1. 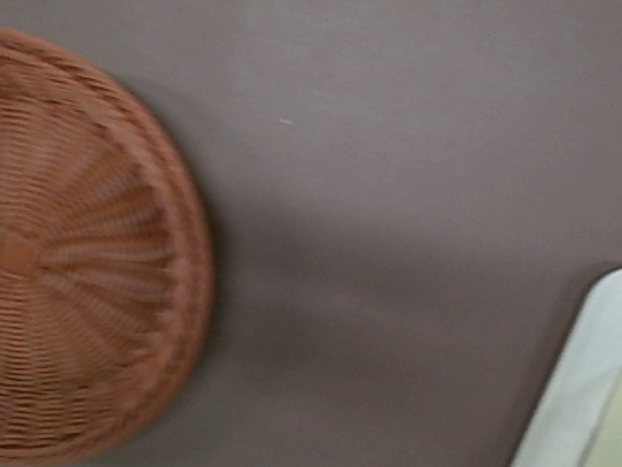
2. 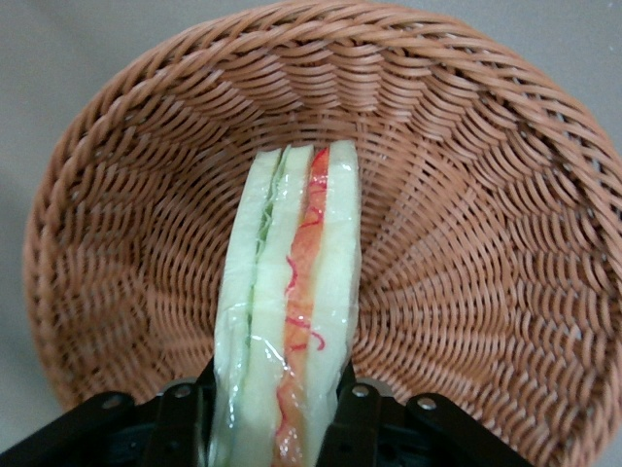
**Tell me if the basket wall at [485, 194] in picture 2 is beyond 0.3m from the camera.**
No

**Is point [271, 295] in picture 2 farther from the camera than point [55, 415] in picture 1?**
No

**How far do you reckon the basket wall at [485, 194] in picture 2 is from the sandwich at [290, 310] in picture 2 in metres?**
0.125m

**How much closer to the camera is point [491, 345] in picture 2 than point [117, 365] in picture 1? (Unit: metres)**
0.244m

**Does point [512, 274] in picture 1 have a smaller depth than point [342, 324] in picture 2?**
No

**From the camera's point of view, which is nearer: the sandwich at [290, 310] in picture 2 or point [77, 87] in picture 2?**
The sandwich at [290, 310] in picture 2

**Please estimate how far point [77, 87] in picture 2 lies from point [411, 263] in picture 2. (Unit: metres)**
0.207m

